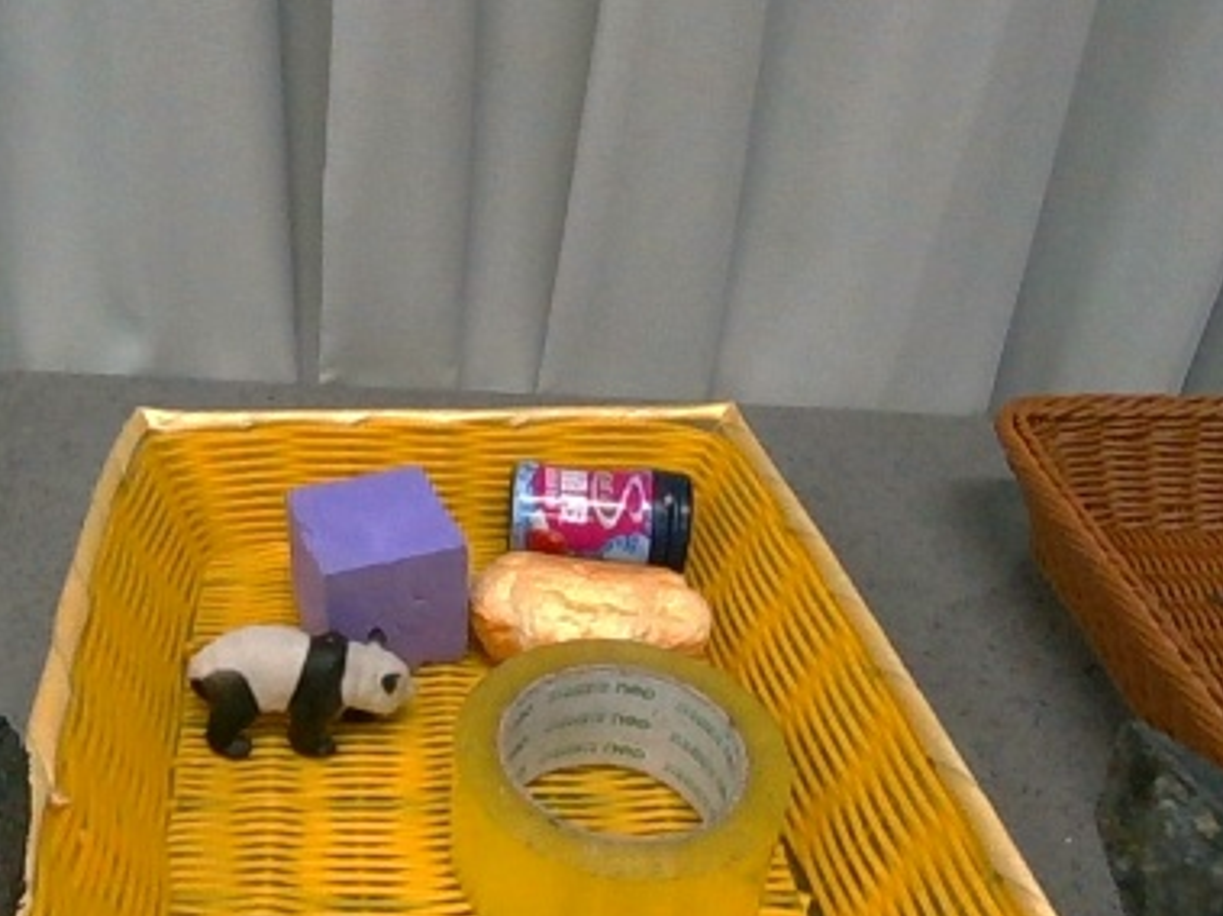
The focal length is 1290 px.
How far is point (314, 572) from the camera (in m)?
0.490
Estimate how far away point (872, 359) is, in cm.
73.5
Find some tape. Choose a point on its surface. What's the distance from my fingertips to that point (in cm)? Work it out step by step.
Where the fingertips would meet: pixel (566, 763), depth ≈ 10.2 cm
Tape: pixel (598, 904), depth ≈ 38.5 cm
Ahead = object depth - fingertip depth = 38.5 - 10.2 = 28.3 cm
Right of the fingertips ≈ 3.9 cm
Down from the fingertips ≈ 9.4 cm
Straight-line distance = √(ahead² + right² + down²) = √(28.3² + 3.9² + 9.4²) = 30.1 cm
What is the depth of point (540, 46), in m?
0.645
